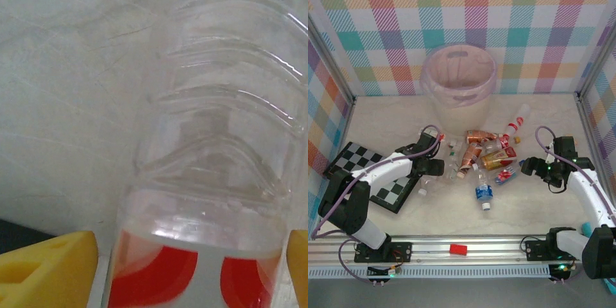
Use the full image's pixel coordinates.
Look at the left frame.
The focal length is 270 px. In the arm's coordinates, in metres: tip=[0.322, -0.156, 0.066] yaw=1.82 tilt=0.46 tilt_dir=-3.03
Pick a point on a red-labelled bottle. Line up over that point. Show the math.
Red-labelled bottle: pixel (222, 135)
Going straight down, the gripper lands at: (192, 245)
Gap right in the image ≈ 0.018 m
Gap up in the image ≈ 0.039 m
Image right, in the arm's axes = (cos(yaw), sin(yaw)) = (cos(1.82), sin(1.82)) = (-0.247, 0.969)
Image up, in the arm's axes = (-sin(yaw), cos(yaw)) = (-0.969, -0.247)
Move = gap right × image right + gap up × image up = 0.018 × (-0.247, 0.969) + 0.039 × (-0.969, -0.247) = (-0.042, 0.008) m
New position = tip + move = (0.322, -0.156) + (-0.042, 0.008) = (0.280, -0.148) m
Length of the move = √((-0.042)² + 0.008²) = 0.043 m
Already lined up (within 0.02 m)? 0.043 ≥ 0.02, so no
